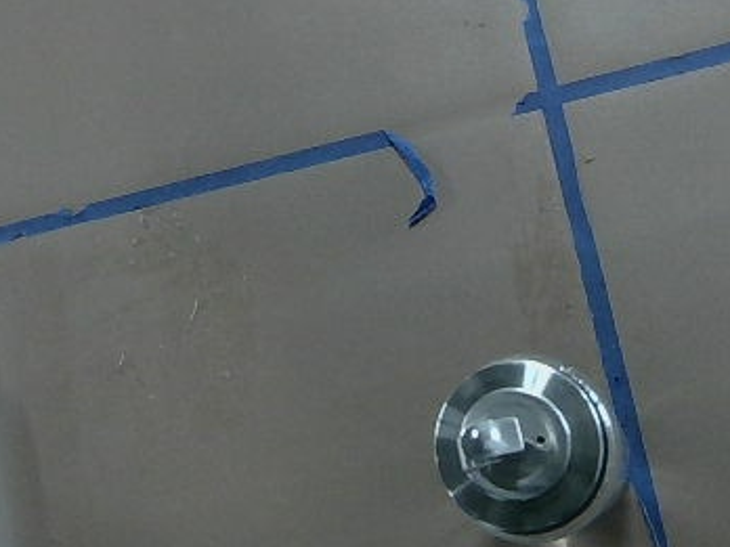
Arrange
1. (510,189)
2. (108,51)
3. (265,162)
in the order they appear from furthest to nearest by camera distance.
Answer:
(108,51) > (265,162) > (510,189)

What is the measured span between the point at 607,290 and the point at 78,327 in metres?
0.27

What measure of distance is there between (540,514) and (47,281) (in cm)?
33.3

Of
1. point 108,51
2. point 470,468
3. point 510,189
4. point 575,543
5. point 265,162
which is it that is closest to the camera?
point 470,468

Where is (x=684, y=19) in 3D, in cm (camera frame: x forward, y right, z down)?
(47.5, 16.2, -12.8)

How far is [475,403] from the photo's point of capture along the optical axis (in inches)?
11.78

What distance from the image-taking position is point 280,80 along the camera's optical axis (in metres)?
0.52

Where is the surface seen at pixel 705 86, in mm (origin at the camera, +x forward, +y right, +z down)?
(466, 169, -92)

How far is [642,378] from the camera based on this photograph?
17.57 inches

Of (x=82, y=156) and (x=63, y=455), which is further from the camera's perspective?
(x=82, y=156)

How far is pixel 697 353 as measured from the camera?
1.452ft

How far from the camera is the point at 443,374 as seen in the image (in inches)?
18.50

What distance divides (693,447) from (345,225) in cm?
19.9

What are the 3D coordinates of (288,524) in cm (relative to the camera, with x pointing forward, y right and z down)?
(47.3, -3.6, 11.9)

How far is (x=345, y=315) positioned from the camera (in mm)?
488

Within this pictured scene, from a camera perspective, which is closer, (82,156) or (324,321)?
(324,321)

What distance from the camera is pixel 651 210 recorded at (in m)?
0.46

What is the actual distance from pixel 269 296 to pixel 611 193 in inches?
7.05

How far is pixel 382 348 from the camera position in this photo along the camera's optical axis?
47.9 centimetres

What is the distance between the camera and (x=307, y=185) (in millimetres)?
507

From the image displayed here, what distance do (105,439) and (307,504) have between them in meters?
0.11

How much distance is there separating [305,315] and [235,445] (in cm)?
7.1
